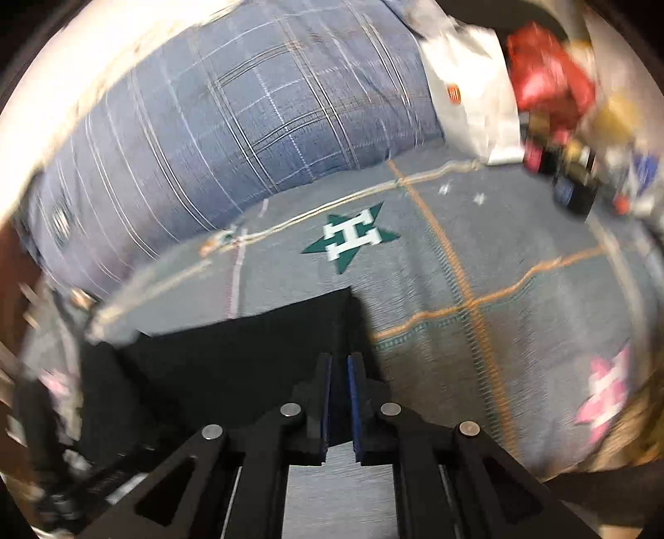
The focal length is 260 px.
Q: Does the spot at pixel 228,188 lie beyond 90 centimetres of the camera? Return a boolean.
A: false
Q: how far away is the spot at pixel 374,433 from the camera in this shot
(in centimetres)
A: roughly 7.2 centimetres
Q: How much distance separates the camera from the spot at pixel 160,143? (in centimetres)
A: roughly 34.1 centimetres
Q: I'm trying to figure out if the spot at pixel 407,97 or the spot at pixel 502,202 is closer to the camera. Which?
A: the spot at pixel 502,202
